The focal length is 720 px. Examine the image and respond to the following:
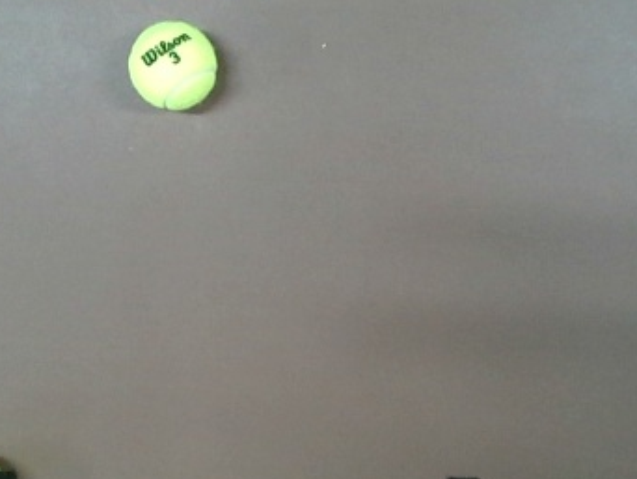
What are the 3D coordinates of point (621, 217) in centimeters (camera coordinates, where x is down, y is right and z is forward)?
(-1.9, 26.0, 63.5)

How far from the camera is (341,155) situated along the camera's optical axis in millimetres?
616

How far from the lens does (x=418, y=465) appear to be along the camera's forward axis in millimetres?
663

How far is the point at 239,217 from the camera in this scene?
24.42 inches

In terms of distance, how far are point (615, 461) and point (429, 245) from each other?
10.51 inches

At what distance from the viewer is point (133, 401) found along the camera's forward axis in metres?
0.642

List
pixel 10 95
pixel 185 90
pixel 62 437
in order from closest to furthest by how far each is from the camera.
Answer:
pixel 185 90
pixel 10 95
pixel 62 437

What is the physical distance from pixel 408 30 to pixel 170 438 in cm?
41.4

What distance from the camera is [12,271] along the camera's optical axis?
24.34 inches

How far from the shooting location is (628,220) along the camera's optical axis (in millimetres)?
636

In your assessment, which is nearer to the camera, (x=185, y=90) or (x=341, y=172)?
(x=185, y=90)

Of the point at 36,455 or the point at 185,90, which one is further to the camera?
the point at 36,455

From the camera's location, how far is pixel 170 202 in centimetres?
61.5

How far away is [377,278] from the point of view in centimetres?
63.4

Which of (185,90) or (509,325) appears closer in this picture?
(185,90)

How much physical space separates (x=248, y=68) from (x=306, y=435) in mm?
328

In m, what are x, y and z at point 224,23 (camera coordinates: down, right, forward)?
(-0.178, -0.078, 0.594)

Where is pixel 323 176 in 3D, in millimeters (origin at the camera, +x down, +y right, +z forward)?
(-54, 3, 618)

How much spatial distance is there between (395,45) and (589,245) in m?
0.240

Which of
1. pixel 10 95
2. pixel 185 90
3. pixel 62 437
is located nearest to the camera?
pixel 185 90

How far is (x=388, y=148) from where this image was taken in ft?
2.024

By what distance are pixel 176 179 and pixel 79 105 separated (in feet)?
0.336

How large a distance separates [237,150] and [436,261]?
197 millimetres
